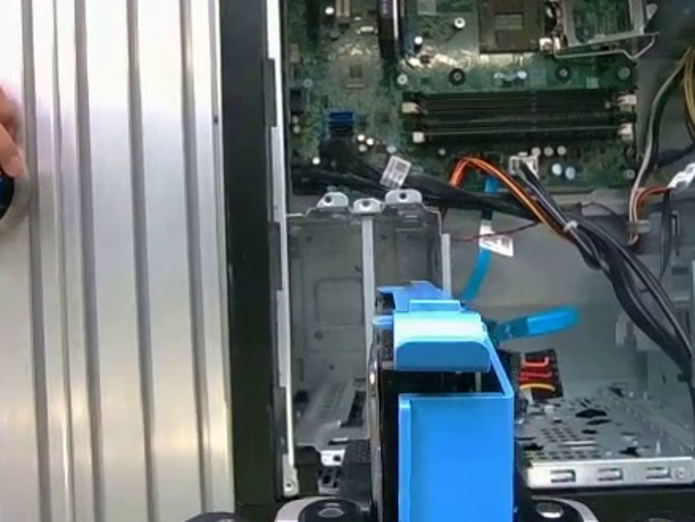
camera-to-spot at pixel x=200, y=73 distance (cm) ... 47
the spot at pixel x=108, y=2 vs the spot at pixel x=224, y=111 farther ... spot at pixel x=108, y=2
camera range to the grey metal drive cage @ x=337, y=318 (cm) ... 46
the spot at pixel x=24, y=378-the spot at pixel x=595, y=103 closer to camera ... spot at pixel x=595, y=103
